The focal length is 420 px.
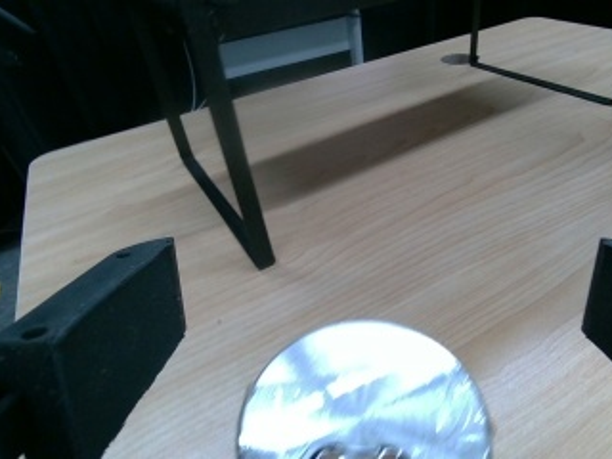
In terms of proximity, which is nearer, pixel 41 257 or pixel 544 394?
pixel 544 394

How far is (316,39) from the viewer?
162.8cm

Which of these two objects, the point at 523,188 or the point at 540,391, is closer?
the point at 540,391

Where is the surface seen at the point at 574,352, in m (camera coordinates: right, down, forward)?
(0.137, 0.063, 0.200)

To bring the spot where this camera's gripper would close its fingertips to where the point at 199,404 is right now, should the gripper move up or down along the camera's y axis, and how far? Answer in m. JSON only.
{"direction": "down", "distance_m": 0.082}

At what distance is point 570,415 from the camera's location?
0.177m

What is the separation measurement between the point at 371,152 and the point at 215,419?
261mm

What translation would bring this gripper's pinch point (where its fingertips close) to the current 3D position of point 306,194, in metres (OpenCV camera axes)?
(-0.018, -0.036, 0.229)

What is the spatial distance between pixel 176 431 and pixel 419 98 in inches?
15.69

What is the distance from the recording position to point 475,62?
51.4cm

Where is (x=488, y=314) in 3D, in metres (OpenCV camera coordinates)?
(0.103, 0.048, 0.226)

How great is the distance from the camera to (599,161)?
0.321 metres

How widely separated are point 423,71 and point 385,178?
0.253m

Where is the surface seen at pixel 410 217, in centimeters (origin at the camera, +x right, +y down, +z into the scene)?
(7.7, -0.9, 30.1)

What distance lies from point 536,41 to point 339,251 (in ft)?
1.640

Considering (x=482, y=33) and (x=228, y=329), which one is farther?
(x=482, y=33)

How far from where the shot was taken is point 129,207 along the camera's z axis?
14.43 inches

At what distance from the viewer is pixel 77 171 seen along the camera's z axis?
42.9cm

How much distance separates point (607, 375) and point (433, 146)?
237mm

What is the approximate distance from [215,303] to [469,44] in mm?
530

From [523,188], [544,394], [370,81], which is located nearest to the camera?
[544,394]

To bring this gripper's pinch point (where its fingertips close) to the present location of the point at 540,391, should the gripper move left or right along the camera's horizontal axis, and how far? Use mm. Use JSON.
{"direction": "right", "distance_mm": 92}

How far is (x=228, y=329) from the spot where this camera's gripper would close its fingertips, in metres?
0.160

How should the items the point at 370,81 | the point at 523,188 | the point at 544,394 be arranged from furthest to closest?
the point at 370,81, the point at 523,188, the point at 544,394

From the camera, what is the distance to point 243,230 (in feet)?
1.012

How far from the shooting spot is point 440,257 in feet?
0.871

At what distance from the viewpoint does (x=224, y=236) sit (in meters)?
0.319
